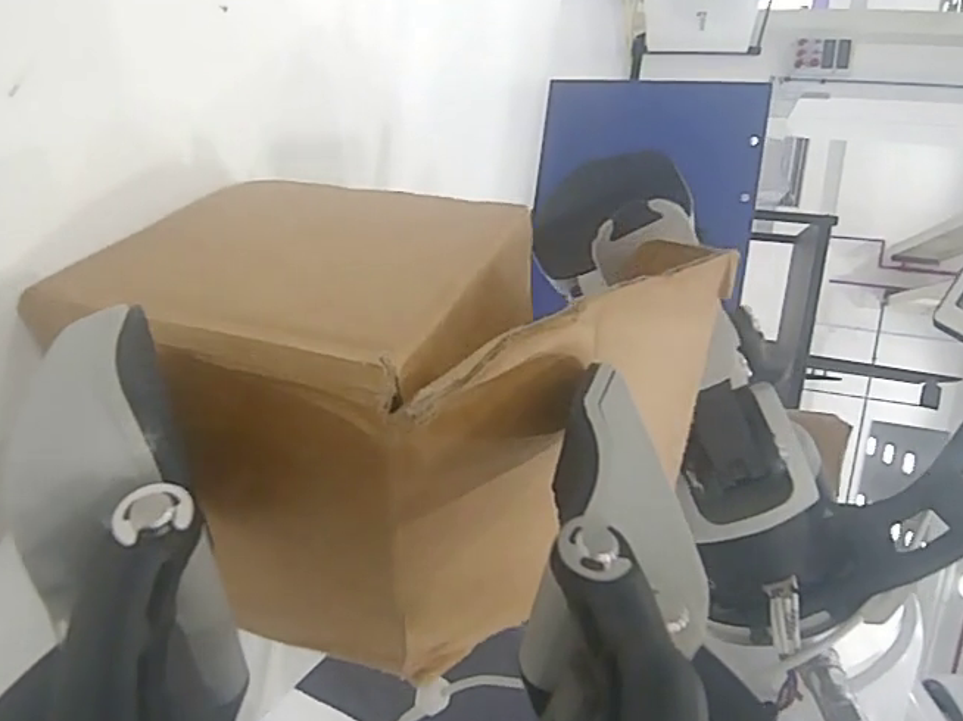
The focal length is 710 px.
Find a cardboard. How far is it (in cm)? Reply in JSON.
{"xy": [373, 395], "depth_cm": 11.0}
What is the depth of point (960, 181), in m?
6.138
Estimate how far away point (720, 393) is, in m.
0.174
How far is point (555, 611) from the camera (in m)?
0.090
